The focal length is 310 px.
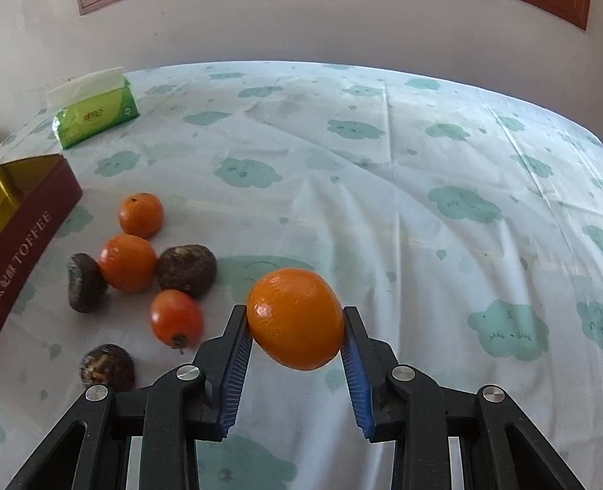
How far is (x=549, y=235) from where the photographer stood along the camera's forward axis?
0.716 feet

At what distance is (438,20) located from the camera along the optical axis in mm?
536

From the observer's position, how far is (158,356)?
163 mm

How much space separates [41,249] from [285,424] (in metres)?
0.261

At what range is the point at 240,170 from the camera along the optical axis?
28.0 centimetres

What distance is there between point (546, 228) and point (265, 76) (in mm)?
461

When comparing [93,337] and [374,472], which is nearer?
[374,472]

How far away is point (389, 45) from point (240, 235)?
67.3 centimetres

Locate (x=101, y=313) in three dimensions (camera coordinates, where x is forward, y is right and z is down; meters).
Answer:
(0.179, -0.138, 0.049)

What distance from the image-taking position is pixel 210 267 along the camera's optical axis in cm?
18.7

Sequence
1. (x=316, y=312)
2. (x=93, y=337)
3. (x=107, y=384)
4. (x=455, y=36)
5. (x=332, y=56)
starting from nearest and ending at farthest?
1. (x=316, y=312)
2. (x=107, y=384)
3. (x=93, y=337)
4. (x=455, y=36)
5. (x=332, y=56)

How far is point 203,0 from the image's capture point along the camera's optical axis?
2.001 ft

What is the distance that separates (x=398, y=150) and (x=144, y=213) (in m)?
0.249

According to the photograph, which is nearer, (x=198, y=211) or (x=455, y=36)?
(x=198, y=211)

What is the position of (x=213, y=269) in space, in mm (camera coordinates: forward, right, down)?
(190, -55, 15)

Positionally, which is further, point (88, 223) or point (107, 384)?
point (88, 223)

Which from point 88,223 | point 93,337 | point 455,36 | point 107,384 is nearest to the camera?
point 107,384

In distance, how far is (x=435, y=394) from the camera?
0.070 meters

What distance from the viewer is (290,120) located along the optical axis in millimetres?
346

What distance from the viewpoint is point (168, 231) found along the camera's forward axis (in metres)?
0.229

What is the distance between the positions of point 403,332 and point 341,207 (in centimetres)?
11.2

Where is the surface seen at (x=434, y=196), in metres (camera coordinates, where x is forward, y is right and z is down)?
(0.250, 0.116, -0.041)

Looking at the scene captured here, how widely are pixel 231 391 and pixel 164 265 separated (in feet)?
0.407
